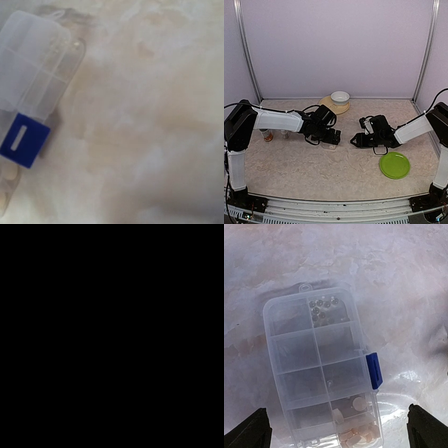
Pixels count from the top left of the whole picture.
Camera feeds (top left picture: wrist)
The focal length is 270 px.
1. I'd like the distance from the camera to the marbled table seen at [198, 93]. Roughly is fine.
11 centimetres or so.
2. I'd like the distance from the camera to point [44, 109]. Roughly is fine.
16 centimetres or so.
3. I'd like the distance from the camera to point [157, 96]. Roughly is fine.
12 centimetres or so.
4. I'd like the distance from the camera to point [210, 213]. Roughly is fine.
10 centimetres or so.
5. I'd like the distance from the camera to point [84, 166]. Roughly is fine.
13 centimetres or so.
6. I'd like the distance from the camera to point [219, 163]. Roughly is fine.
10 centimetres or so.
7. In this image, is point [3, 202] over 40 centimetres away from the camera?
no
